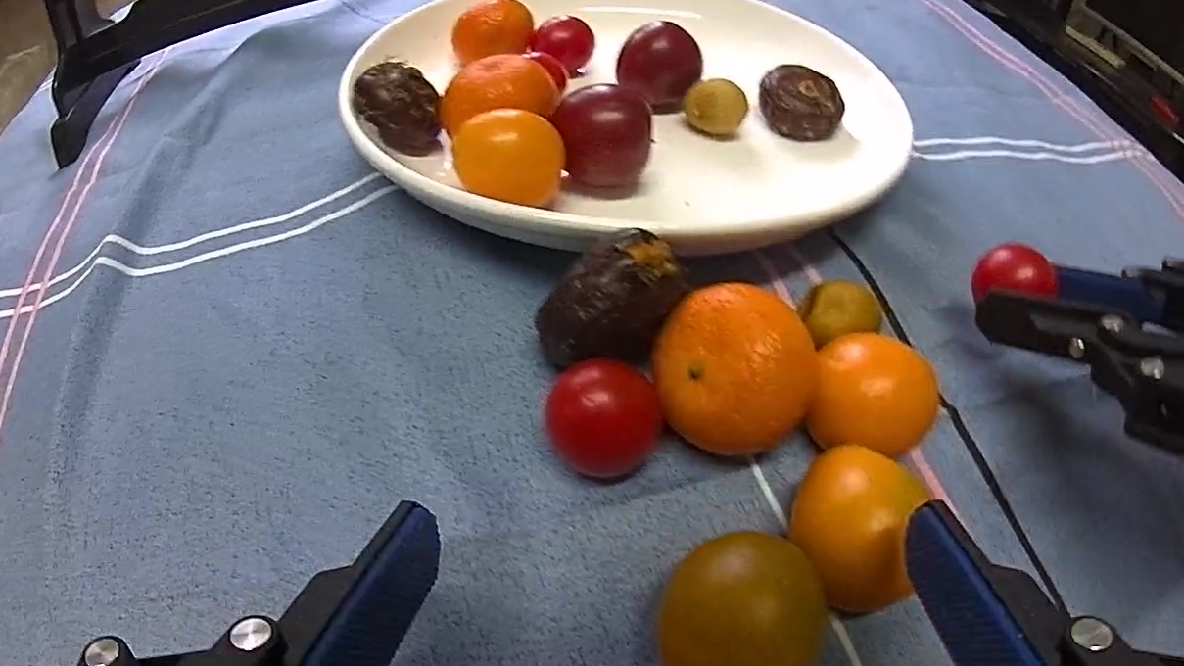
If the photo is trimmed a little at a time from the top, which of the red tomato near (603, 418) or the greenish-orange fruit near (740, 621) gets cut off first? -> The red tomato.
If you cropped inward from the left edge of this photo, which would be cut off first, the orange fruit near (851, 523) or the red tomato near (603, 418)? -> The red tomato.
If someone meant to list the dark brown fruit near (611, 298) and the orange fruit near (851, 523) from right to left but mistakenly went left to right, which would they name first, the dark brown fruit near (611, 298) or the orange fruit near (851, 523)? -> The dark brown fruit.
